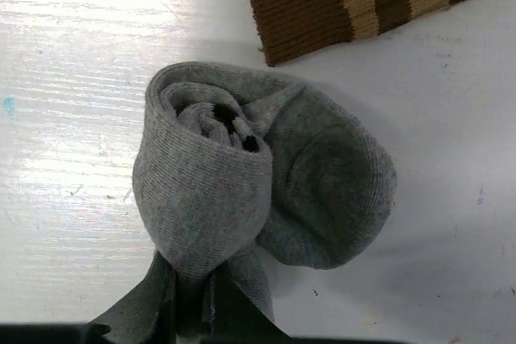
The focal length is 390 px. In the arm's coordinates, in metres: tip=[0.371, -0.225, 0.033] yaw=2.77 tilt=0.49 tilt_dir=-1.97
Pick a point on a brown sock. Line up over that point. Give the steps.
Brown sock: at (307, 9)
Where the gripper would land: (200, 229)
Gap right in the image ≈ 0.036 m
Gap up in the image ≈ 0.086 m
Image right, in the arm's axes = (cos(yaw), sin(yaw)) = (cos(2.77), sin(2.77)) = (-0.932, 0.363)
Image up, in the arm's axes = (-sin(yaw), cos(yaw)) = (-0.363, -0.932)
Move = gap right · image right + gap up · image up = 0.036 · (-0.932, 0.363) + 0.086 · (-0.363, -0.932) = (-0.065, -0.067) m
New position = tip + move = (0.371, -0.225) + (-0.065, -0.067) = (0.306, -0.292) m
Length of the move = √((-0.065)² + (-0.067)²) = 0.093 m
Lined up before the move (within 0.02 m)? 0.093 ≥ 0.02, so no
